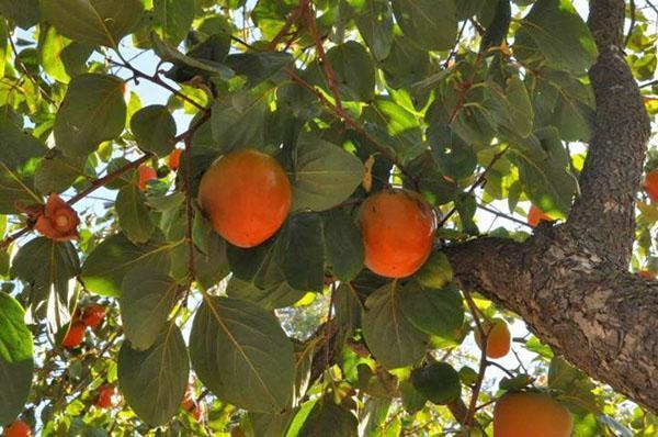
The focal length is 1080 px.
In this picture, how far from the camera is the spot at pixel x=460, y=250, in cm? 101.4 cm
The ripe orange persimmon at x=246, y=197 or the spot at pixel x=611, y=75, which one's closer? The ripe orange persimmon at x=246, y=197
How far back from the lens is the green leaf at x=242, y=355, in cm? 83.2 cm
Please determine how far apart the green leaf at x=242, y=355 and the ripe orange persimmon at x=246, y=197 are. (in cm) 12.9 cm
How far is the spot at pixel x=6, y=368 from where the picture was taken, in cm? 78.5 cm
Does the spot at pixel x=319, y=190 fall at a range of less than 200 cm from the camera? Yes
